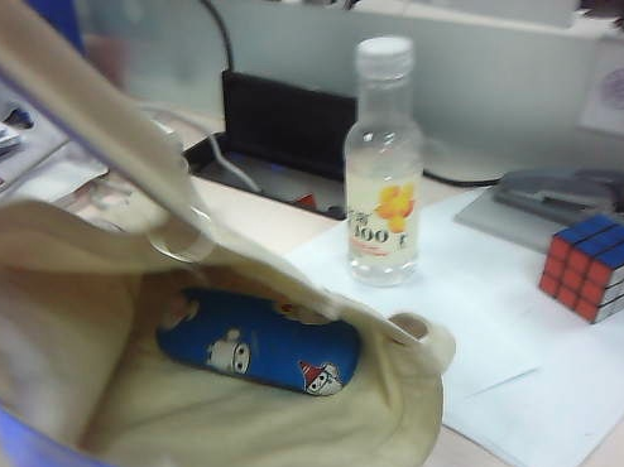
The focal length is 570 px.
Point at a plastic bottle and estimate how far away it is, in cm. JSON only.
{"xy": [383, 144], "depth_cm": 45.1}
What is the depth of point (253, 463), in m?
0.368
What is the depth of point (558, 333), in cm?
46.6
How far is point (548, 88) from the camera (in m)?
0.565
